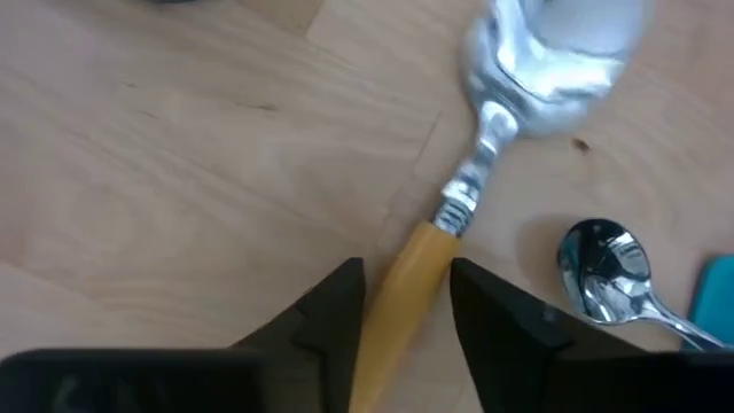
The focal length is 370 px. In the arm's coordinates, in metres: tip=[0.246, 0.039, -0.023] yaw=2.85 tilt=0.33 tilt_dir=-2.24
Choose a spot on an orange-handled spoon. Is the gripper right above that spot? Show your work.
Orange-handled spoon: at (457, 209)
Spot straight below the gripper: (405, 271)
Gap right in the image ≈ 0.012 m
Gap up in the image ≈ 0.019 m
Image right, in the arm's axes = (cos(yaw), sin(yaw)) = (cos(2.85), sin(2.85)) = (-0.958, 0.287)
Image up, in the arm's axes = (-sin(yaw), cos(yaw)) = (-0.287, -0.958)
Move = gap right × image right + gap up × image up = 0.012 × (-0.958, 0.287) + 0.019 × (-0.287, -0.958) = (-0.017, -0.015) m
Target = tip + move = (0.246, 0.039) + (-0.017, -0.015) = (0.229, 0.024) m
Length of the move = √((-0.017)² + (-0.015)²) = 0.023 m
Lined up (within 0.02 m)? 0.023 ≥ 0.02, so no
